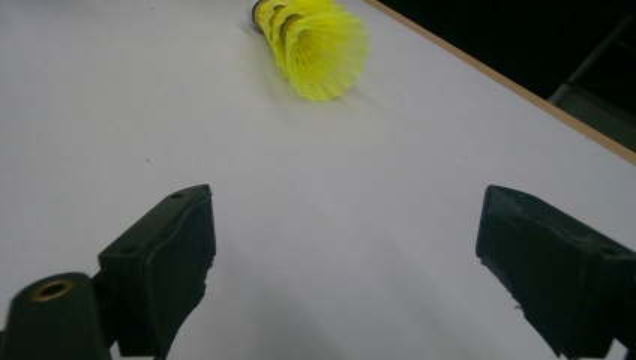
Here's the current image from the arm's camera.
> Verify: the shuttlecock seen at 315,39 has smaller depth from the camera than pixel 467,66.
Yes
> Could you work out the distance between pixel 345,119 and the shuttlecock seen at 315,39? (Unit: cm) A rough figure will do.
~7 centimeters
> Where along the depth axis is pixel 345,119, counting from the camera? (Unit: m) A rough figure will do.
~0.24 meters
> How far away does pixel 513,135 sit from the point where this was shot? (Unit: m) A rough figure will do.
~0.29 meters
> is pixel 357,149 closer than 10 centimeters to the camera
No
